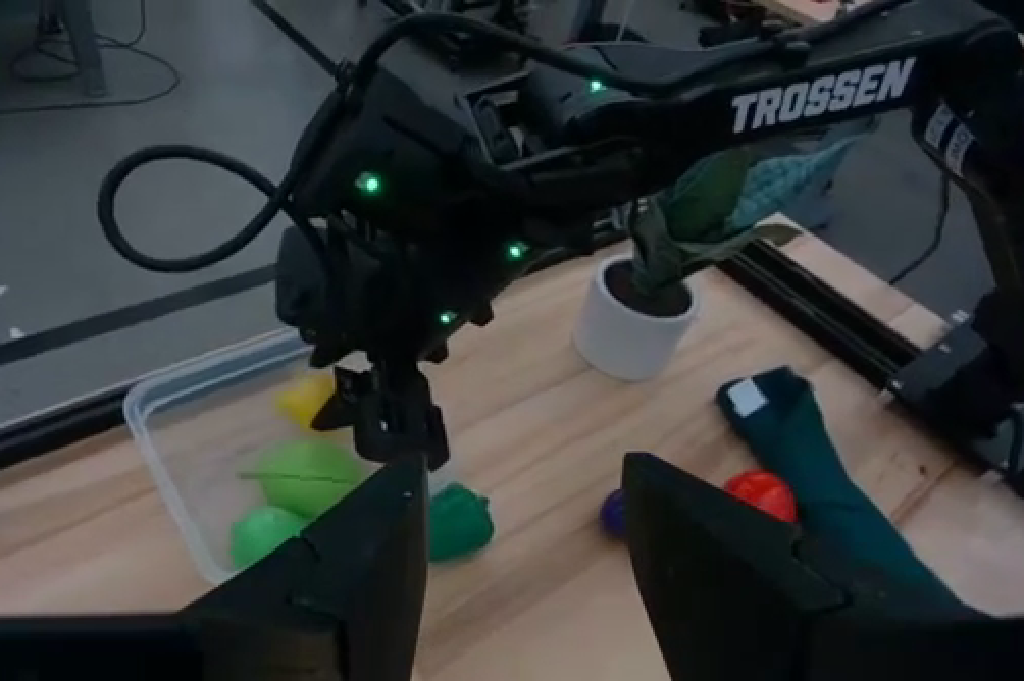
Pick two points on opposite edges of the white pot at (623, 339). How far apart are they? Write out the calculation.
Physical size ≈ 9.1 cm
Edges: (586, 298), (676, 346)
Apparent size = √((676 - 586)² + (346 - 298)²) = 102 px
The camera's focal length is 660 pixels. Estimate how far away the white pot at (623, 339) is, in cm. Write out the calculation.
Depth = focal length · physical size / apparent size = 660 · 9.1 / 102 = 58.9 cm
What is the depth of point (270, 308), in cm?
183.5
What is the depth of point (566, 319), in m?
0.660
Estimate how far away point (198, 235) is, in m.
2.007
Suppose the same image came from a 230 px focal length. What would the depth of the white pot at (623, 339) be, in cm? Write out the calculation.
Depth = focal length · physical size / apparent size = 230 · 9.1 / 102 = 20.5 cm
